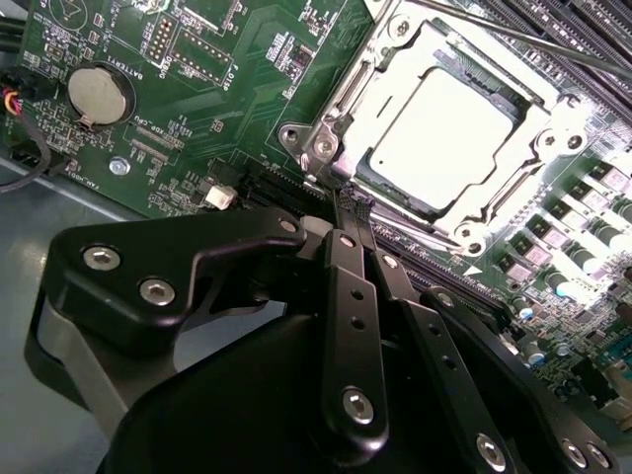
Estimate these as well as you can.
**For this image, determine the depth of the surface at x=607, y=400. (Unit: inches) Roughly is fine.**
7 inches

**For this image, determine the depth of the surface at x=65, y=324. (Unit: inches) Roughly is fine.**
3 inches

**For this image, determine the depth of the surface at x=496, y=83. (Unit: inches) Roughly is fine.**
5 inches

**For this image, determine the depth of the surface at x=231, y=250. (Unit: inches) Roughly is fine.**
4 inches

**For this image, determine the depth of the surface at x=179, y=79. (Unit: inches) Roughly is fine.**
6 inches

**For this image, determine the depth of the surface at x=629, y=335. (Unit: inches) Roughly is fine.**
8 inches

